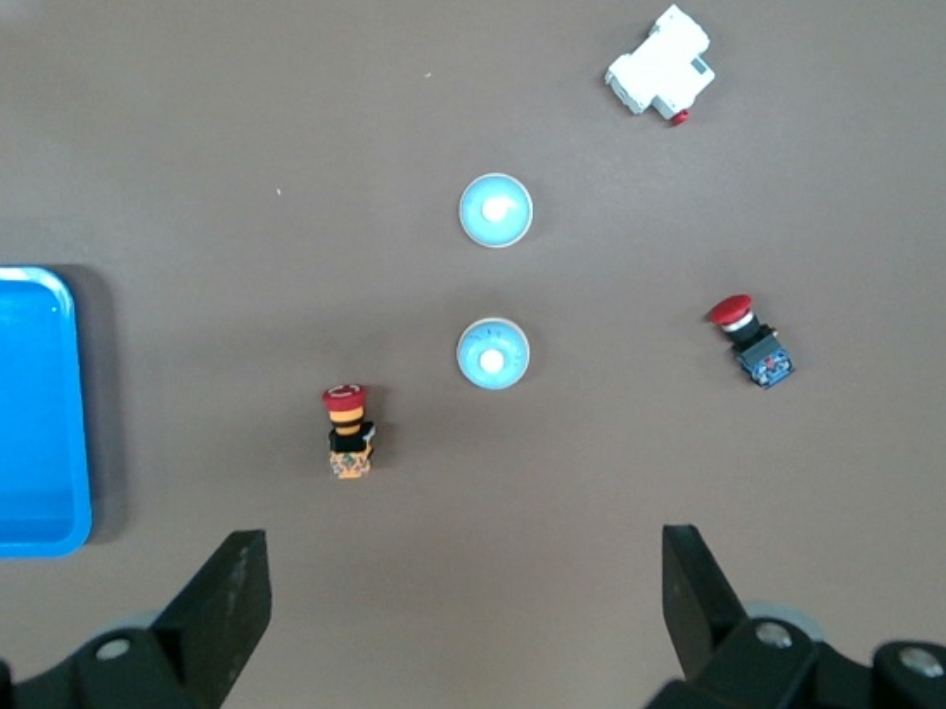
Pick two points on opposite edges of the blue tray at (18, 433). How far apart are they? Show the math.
Real span: about 26.1 cm
Edges: (21, 268), (21, 555)
Span in pixels = 555 - 268 = 287 px
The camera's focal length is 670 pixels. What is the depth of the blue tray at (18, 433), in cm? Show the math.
Depth = focal length * real span / span in pixels = 670 * 26.1 / 287 = 60.9 cm
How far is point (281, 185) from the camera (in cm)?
59.1
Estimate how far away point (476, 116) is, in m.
0.580
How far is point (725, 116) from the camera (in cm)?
57.4
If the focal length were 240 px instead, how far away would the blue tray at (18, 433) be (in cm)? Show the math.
Depth = focal length * real span / span in pixels = 240 * 26.1 / 287 = 21.8 cm
